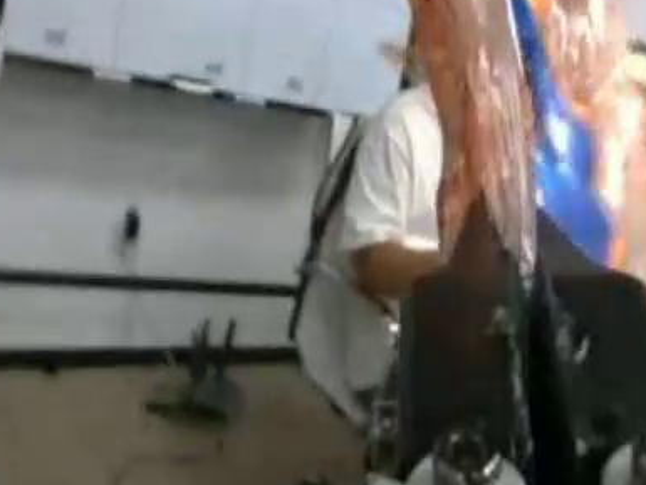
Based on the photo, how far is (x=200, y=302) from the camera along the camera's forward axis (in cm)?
309.5

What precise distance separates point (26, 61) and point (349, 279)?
3.626ft

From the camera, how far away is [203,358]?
312.5 centimetres

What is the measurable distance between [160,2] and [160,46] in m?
0.10

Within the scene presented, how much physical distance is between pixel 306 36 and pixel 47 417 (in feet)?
4.15

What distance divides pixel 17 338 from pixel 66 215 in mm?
341

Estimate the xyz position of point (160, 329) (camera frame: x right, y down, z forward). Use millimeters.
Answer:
(-575, 235, 3040)

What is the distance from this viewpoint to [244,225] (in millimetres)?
3099

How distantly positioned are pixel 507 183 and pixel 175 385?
3019 millimetres

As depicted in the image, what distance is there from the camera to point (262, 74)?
2825mm

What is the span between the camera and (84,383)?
9.564 feet

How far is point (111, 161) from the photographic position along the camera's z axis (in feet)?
9.11

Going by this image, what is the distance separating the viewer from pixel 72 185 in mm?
2736

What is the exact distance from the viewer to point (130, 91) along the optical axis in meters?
2.74

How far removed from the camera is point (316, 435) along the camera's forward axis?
9.960 feet

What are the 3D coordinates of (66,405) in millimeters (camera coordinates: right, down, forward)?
(-819, 396, 2762)

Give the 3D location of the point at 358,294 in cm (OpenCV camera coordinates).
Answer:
(9.0, 9.2, 196.2)
